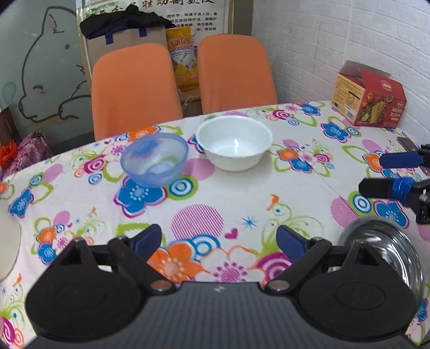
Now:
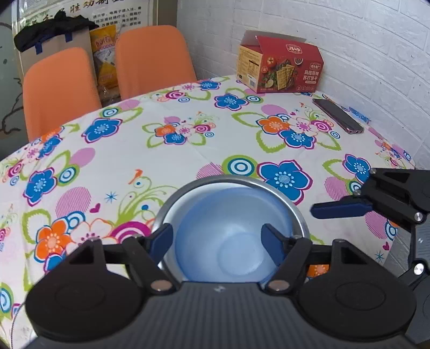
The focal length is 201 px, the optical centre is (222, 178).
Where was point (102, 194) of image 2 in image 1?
[237, 218]
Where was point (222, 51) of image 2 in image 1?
[304, 71]
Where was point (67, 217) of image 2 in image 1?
[192, 241]
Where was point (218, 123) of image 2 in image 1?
[333, 155]
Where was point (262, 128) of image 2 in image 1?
[368, 165]
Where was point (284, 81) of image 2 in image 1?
[376, 116]
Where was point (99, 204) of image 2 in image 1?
[235, 229]
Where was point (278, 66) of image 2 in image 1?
[374, 102]
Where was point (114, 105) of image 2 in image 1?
[218, 114]
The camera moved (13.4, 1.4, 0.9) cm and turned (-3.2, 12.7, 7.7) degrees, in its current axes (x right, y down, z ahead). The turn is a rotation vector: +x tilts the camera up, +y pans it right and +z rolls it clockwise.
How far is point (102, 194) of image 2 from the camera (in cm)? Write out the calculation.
In image 1: (237, 218)
Lens distortion: too large to triangulate
Estimated depth ≈ 23.9 cm
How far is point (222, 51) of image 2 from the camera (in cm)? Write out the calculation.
In image 1: (304, 71)
Lens distortion: too large to triangulate
Estimated depth ≈ 83.8 cm
